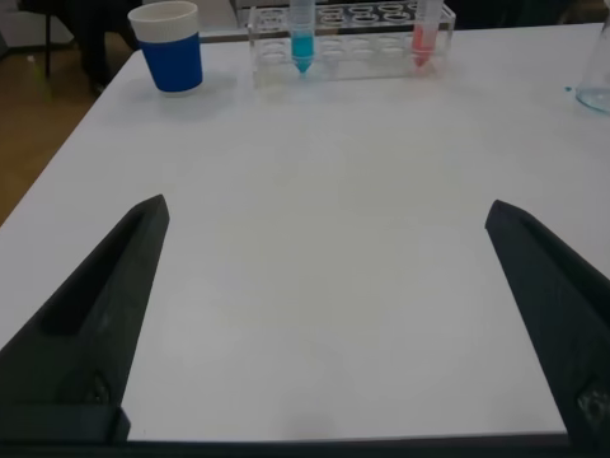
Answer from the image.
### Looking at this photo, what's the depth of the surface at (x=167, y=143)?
Approximately 42.0 centimeters.

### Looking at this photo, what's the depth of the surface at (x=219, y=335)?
Approximately 25.3 centimeters.

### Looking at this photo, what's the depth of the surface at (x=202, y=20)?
Approximately 194.4 centimeters.

